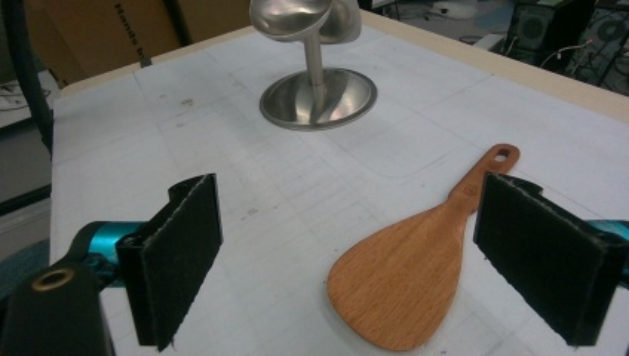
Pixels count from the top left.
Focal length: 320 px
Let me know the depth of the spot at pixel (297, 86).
41.1 cm
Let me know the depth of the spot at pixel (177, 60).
55.2 cm
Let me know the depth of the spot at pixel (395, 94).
39.1 cm
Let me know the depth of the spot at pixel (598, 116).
31.9 cm
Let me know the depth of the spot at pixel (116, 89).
49.7 cm
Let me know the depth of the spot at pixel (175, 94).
46.2 cm
